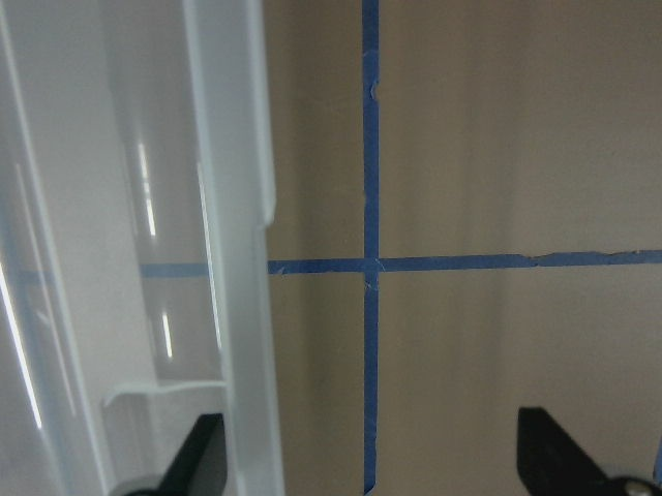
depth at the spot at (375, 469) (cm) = 38.5
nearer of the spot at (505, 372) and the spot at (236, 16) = spot at (236, 16)
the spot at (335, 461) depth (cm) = 38.2
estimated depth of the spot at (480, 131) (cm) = 30.4
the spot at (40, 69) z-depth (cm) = 28.6
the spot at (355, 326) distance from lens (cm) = 34.5
